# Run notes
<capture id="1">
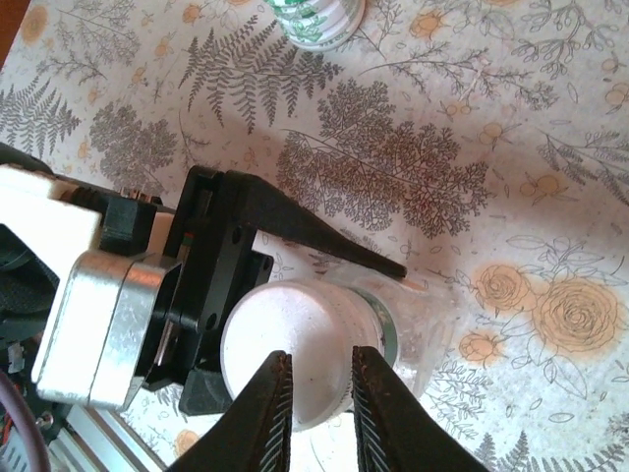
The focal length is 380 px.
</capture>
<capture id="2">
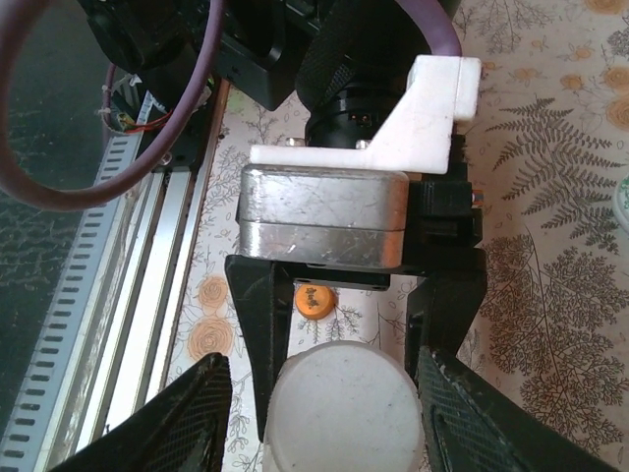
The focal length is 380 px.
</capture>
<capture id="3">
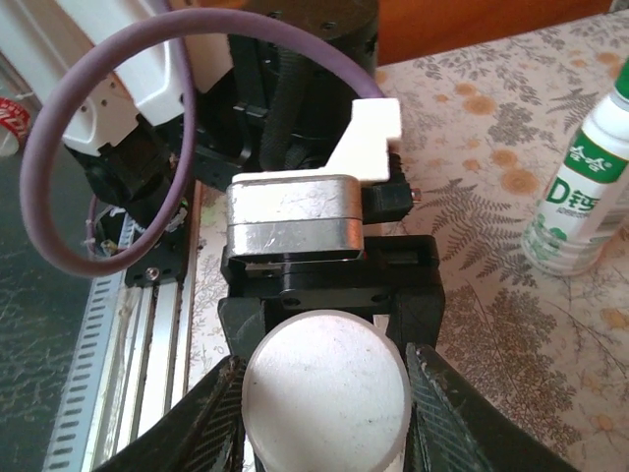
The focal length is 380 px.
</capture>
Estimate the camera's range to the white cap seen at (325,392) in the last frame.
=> 8.5 cm.
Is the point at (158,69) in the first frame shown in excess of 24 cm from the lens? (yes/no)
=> Yes.
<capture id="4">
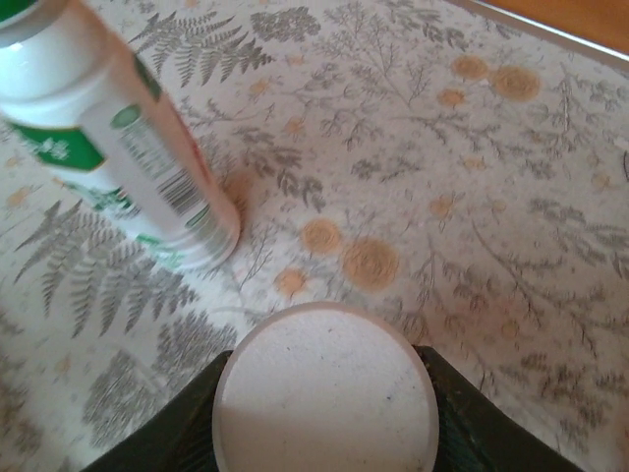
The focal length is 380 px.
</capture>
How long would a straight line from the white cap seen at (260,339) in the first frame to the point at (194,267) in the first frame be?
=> 6.9 cm.
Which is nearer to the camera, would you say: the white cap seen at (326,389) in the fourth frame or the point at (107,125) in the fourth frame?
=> The white cap seen at (326,389) in the fourth frame.
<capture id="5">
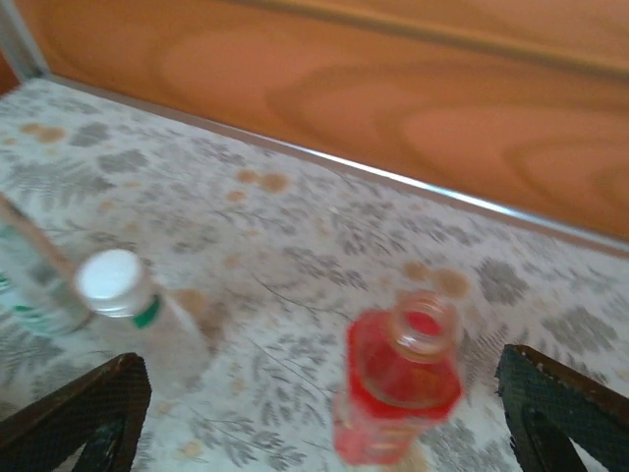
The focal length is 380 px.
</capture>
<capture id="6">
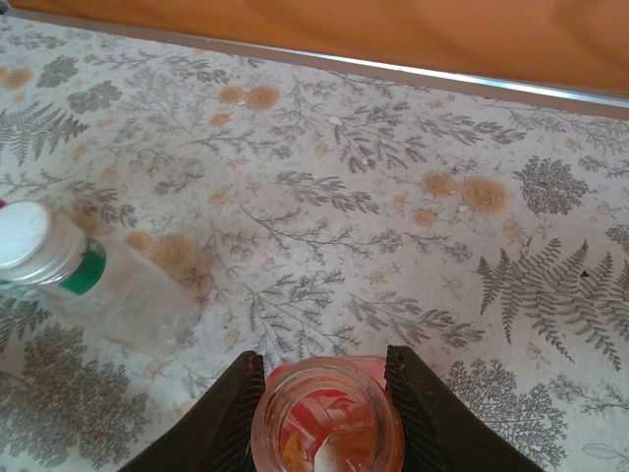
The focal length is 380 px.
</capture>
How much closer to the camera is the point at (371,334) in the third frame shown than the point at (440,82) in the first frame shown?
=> 17.1 cm.
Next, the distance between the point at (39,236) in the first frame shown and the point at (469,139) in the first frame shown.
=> 23.6 cm.
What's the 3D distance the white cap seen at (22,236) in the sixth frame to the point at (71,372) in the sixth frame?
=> 18.6 cm.
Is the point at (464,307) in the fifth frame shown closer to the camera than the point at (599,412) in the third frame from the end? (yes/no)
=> No.
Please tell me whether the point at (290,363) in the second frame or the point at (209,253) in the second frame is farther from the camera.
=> The point at (209,253) in the second frame.
